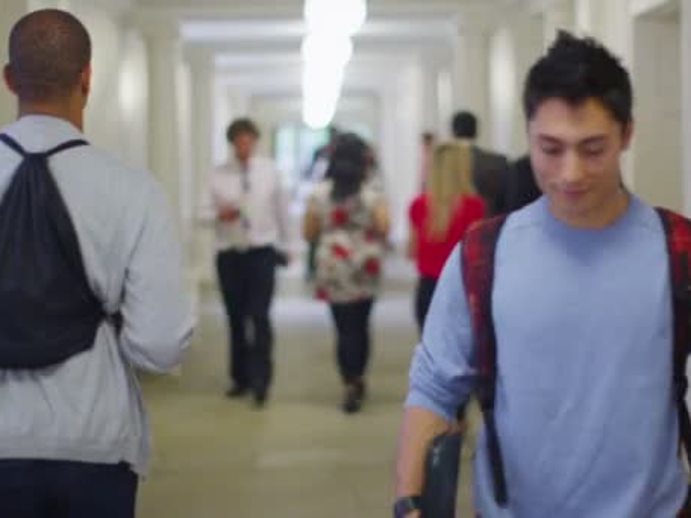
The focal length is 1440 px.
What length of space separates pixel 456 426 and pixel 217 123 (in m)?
20.6

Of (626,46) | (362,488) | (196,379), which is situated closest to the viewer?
(362,488)

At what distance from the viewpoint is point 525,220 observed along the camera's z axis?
2163mm

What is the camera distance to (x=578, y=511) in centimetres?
211

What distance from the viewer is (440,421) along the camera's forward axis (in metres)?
2.17

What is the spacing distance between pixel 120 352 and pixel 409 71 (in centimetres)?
1998

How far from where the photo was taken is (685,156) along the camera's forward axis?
619 centimetres

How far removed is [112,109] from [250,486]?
11.8ft

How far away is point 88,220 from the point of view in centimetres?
263

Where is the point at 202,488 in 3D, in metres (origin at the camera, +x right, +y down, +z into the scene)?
(-0.61, 0.98, 6.13)

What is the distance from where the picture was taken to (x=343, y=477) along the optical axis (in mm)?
6276

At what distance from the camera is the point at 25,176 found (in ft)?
8.60

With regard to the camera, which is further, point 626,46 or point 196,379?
point 196,379

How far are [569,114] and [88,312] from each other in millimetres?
1032

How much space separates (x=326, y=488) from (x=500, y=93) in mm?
5742

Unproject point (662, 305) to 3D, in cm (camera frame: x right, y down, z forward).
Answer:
(46, 7, 208)

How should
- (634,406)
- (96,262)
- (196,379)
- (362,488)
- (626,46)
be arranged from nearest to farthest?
(634,406), (96,262), (362,488), (626,46), (196,379)

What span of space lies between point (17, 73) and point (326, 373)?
23.0 ft

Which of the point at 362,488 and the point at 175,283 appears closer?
the point at 175,283

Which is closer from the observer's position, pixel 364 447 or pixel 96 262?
pixel 96 262

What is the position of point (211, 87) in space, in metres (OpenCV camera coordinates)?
(-1.62, -2.08, 17.43)

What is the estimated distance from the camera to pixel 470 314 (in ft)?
7.05

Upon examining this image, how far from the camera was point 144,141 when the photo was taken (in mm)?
11211
